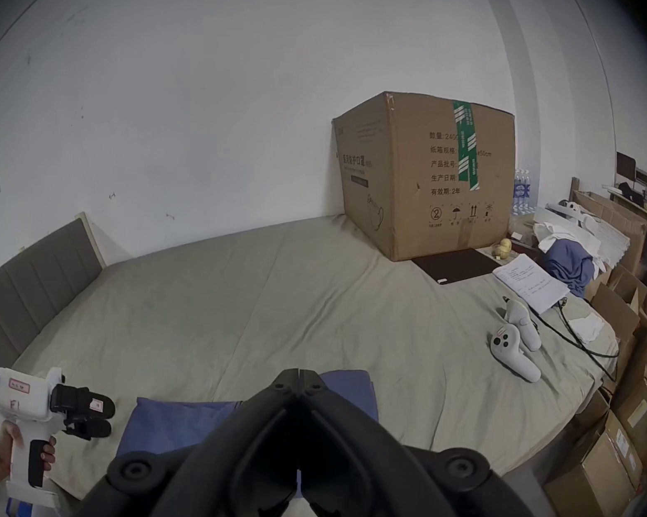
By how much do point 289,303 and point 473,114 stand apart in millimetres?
787

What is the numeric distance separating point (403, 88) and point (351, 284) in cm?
113.4

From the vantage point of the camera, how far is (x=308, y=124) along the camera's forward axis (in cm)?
104.8

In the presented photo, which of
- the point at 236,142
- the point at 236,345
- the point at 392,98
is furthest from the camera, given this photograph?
the point at 236,142

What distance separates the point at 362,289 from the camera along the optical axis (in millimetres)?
592

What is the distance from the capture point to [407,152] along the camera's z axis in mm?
582

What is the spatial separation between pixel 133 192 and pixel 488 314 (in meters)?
1.566

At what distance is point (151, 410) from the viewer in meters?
0.271

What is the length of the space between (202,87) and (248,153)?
0.429 metres

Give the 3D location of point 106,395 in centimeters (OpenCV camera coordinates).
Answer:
(-44.8, 28.5, 28.9)

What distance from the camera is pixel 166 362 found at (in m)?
0.392

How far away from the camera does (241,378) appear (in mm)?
367

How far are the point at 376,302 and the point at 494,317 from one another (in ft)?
0.940

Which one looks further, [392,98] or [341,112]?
[341,112]

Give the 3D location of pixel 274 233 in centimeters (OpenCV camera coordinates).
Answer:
(-22.1, -11.7, 105.5)

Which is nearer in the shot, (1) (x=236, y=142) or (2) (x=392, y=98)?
(2) (x=392, y=98)

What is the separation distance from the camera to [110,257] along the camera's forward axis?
1056 mm

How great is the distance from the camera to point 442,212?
26.53 inches

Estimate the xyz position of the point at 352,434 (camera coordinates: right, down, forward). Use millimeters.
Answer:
(10, 54, 59)

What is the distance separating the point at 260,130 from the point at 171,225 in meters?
0.687

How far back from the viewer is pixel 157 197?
1.013 metres

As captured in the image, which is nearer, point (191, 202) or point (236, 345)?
point (236, 345)

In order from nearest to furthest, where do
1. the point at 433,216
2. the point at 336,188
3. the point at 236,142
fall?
1. the point at 433,216
2. the point at 236,142
3. the point at 336,188
